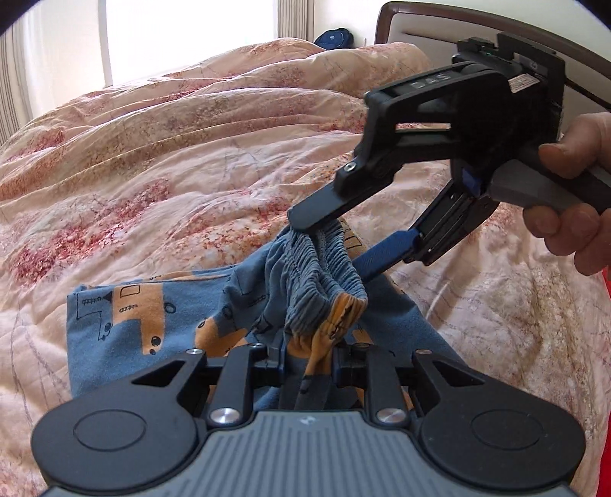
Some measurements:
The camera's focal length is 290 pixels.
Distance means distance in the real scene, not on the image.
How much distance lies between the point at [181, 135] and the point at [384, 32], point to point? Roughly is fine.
Around 174 centimetres.
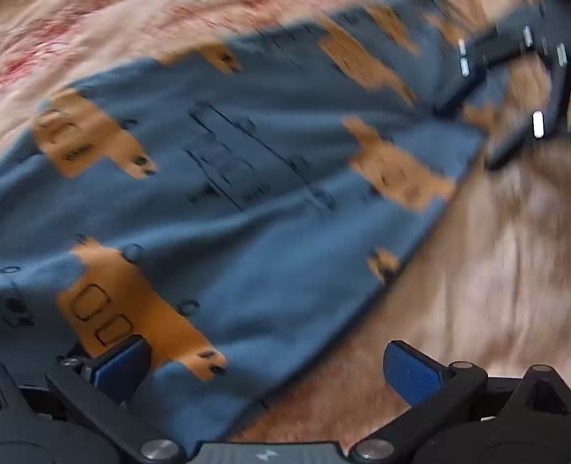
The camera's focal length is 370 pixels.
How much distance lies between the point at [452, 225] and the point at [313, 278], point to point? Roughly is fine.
Around 10 centimetres.
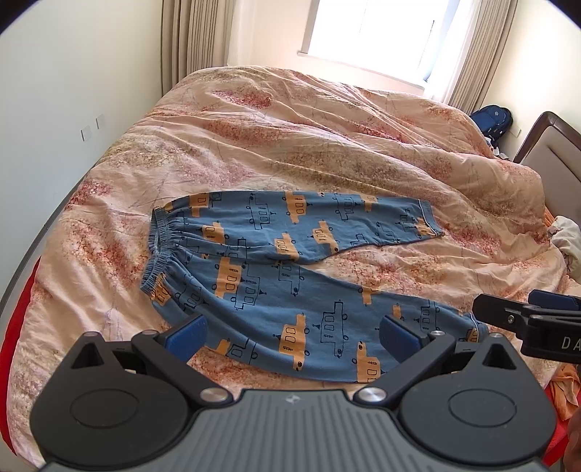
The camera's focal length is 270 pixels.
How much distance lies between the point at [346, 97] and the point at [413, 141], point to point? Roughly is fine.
Around 37 centimetres.
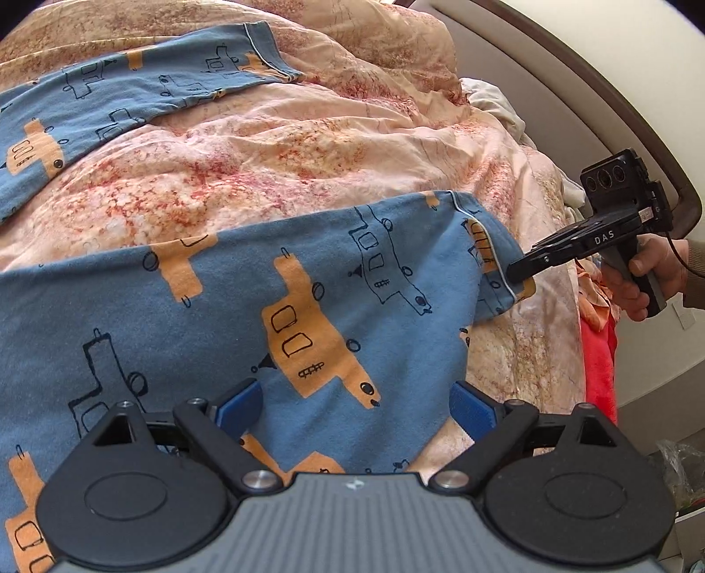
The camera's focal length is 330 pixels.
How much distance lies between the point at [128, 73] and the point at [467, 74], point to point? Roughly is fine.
Around 142 centimetres.
